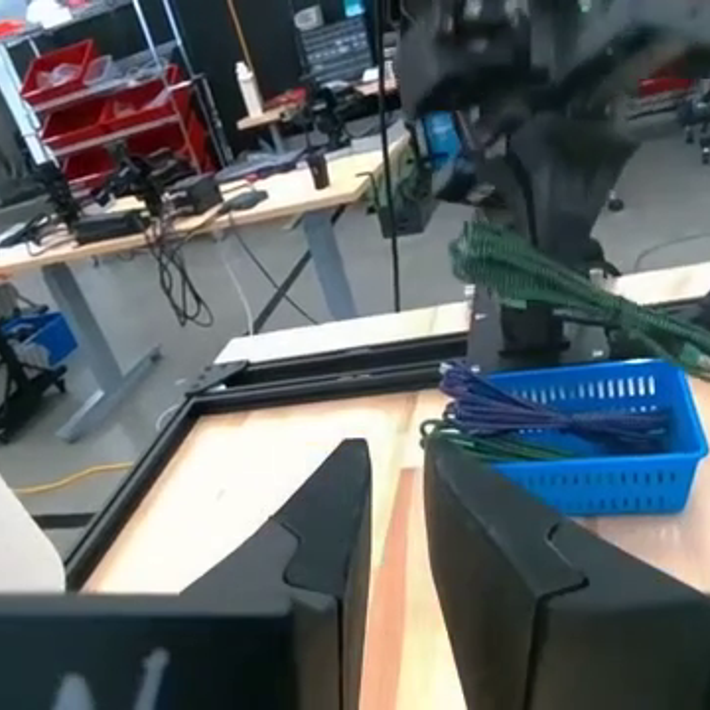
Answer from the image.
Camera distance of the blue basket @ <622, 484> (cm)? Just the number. 40
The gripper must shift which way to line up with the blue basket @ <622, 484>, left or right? right
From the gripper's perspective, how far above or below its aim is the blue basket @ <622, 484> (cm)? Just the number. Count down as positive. +15
